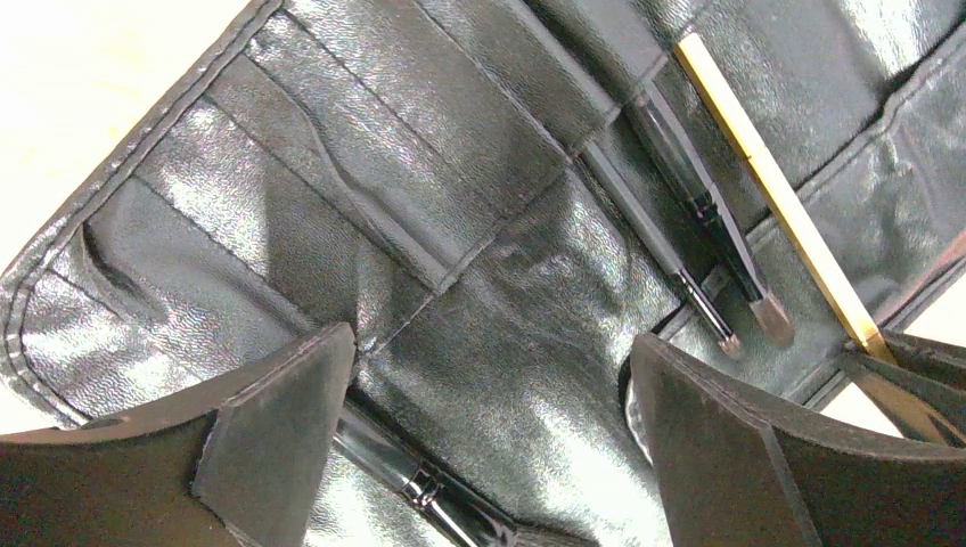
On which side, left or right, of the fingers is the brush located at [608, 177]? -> right
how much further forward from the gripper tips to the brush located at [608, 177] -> approximately 4.0 centimetres
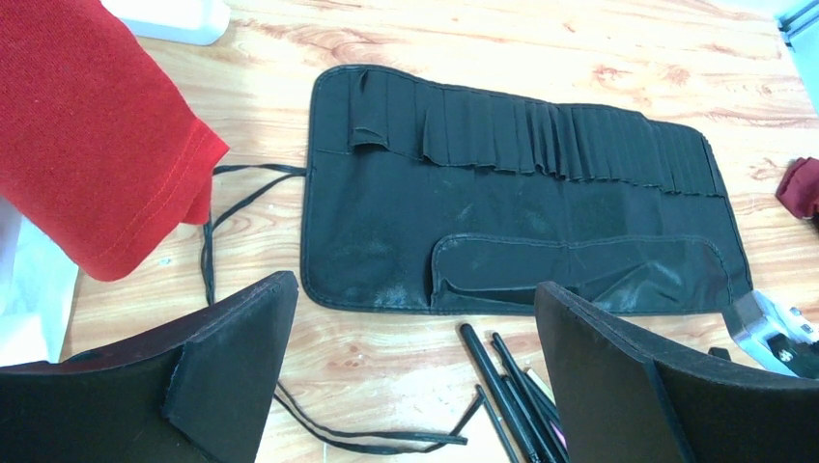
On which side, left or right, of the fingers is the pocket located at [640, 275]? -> right
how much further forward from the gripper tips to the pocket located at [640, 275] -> approximately 14.3 centimetres
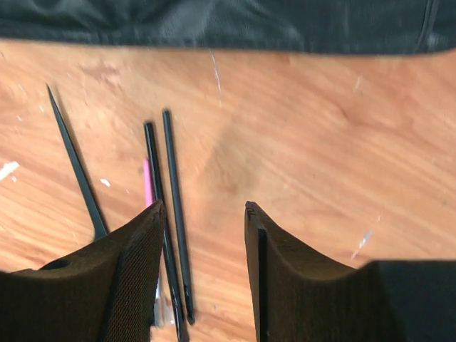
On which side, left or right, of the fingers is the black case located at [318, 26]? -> right
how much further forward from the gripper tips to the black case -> approximately 9.8 centimetres
